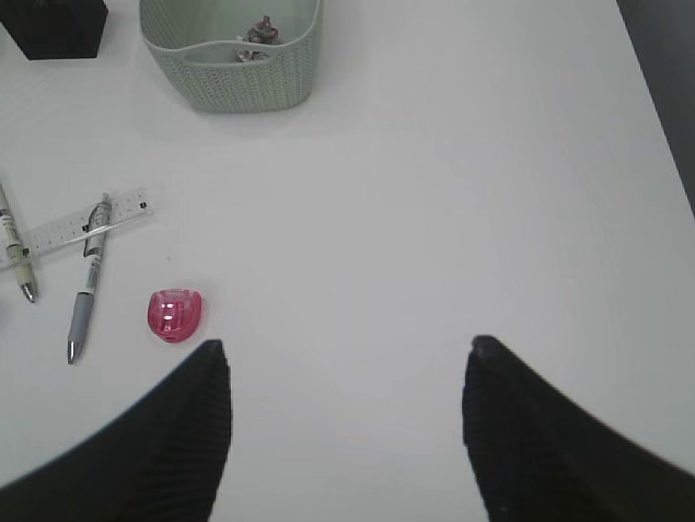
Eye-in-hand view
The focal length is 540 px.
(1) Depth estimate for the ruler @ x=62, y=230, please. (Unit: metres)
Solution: 0.461 metres
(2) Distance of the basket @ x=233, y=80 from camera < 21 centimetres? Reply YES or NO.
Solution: NO
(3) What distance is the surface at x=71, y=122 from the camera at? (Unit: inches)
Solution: 20.4 inches
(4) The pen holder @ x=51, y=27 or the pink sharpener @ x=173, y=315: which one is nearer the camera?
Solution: the pink sharpener
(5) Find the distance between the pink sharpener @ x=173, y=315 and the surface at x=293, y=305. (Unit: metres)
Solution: 0.092 metres
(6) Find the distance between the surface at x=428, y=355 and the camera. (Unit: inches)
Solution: 16.3 inches
